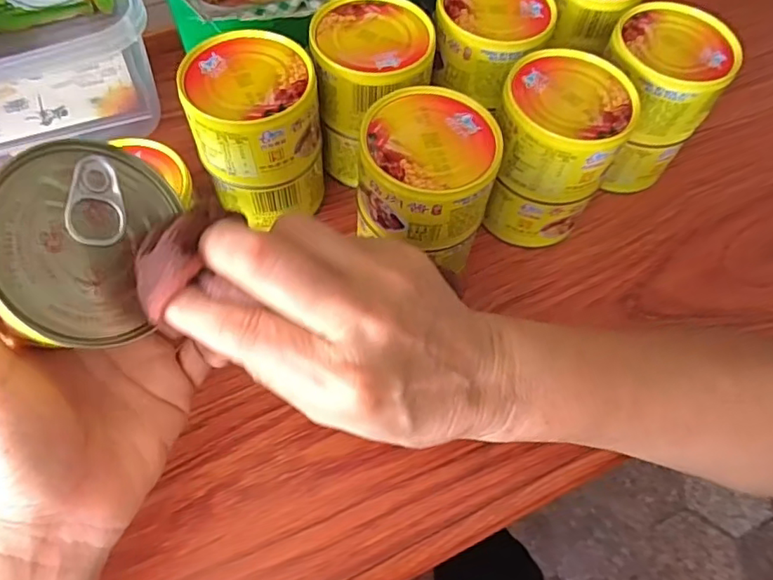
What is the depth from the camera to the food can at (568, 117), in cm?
31.0
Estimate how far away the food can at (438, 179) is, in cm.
29.4
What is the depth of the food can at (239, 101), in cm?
30.9
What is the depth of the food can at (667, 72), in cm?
33.6
